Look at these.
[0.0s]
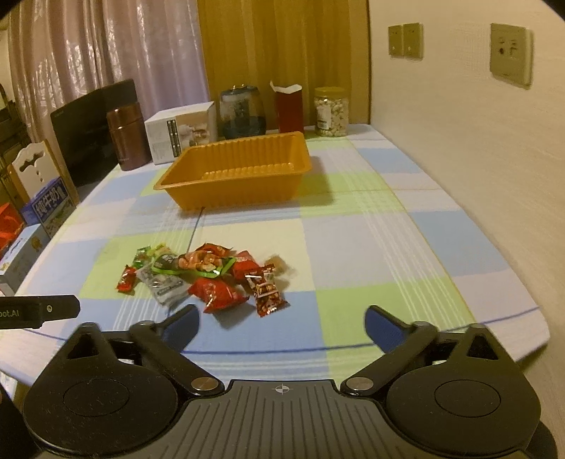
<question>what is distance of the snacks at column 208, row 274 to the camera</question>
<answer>0.283 metres.</answer>
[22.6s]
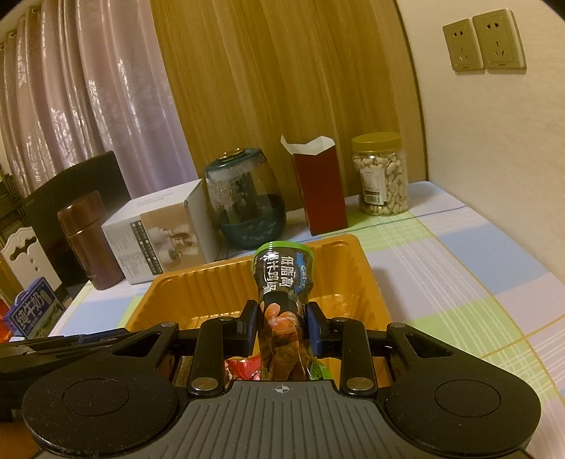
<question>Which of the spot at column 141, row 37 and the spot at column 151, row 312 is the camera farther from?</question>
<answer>The spot at column 141, row 37.</answer>
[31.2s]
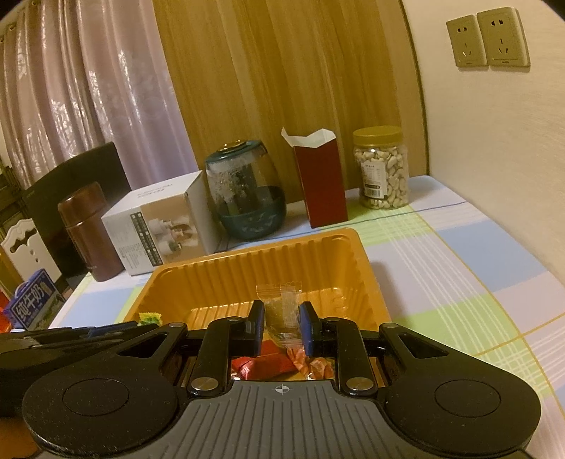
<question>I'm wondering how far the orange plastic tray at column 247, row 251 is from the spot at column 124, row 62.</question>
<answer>1.473 metres.</answer>
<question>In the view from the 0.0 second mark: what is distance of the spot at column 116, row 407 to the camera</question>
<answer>0.042 metres.</answer>
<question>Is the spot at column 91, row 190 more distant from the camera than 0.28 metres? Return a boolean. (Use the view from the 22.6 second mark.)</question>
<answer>True</answer>
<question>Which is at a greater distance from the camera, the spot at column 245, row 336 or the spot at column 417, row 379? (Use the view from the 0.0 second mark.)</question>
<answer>The spot at column 245, row 336.</answer>
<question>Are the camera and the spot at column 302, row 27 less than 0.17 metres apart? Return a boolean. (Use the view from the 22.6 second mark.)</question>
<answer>False</answer>
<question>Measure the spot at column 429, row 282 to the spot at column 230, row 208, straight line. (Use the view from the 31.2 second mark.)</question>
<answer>0.327 metres.</answer>
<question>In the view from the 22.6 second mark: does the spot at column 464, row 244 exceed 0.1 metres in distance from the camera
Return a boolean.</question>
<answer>True</answer>
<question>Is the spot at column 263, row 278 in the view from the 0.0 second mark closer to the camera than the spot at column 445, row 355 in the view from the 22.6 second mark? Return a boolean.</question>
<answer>False</answer>
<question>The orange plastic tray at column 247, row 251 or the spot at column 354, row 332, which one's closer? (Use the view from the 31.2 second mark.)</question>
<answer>The spot at column 354, row 332.</answer>
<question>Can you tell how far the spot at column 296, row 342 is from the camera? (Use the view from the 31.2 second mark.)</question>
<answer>0.126 metres.</answer>
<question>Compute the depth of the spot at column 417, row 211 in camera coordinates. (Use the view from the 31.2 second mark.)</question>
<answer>0.421 metres.</answer>
